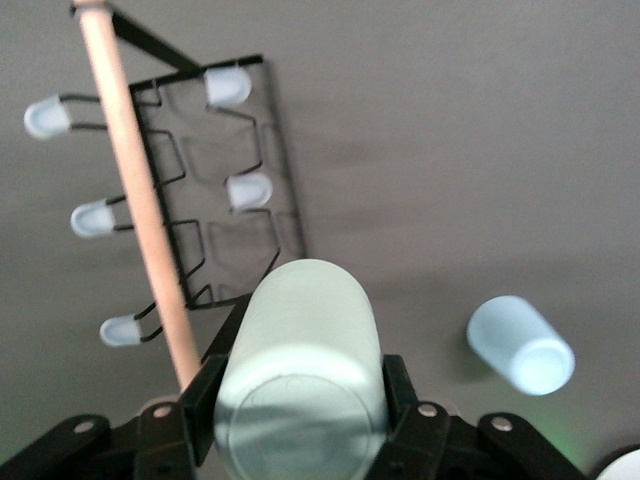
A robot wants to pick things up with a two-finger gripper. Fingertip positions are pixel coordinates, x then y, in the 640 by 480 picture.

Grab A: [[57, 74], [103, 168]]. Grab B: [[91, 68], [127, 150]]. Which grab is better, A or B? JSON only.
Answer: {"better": "A", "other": "blocked"}

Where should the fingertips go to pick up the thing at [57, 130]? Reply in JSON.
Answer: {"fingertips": [[63, 93], [91, 153]]}

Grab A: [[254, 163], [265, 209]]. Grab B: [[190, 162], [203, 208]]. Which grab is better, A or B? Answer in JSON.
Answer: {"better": "A", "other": "misses"}

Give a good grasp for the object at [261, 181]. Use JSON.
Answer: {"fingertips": [[250, 157], [263, 217]]}

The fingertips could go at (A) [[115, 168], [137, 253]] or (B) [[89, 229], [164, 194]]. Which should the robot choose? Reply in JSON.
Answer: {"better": "A", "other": "blocked"}

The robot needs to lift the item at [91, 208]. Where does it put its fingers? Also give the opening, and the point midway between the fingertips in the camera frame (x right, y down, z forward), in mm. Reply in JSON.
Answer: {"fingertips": [[110, 183], [123, 242]], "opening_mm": 40, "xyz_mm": [-138, -19, 258]}

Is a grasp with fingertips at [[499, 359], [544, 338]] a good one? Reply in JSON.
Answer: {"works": false, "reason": "too_narrow"}

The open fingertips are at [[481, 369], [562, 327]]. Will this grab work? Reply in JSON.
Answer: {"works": true}

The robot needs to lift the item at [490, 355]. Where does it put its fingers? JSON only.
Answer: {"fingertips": [[501, 380], [545, 315]]}

